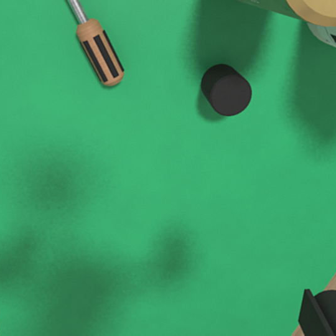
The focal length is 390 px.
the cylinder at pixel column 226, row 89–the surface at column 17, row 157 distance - 17.1 centimeters
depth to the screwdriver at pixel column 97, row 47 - 26.3 centimeters
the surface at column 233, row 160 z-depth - 33.7 centimeters
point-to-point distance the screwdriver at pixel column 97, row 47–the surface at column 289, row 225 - 24.1 centimeters
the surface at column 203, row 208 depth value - 35.6 centimeters
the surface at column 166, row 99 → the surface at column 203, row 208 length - 10.8 centimeters
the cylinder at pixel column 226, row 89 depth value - 27.1 centimeters
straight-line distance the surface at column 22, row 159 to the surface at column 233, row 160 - 17.4 centimeters
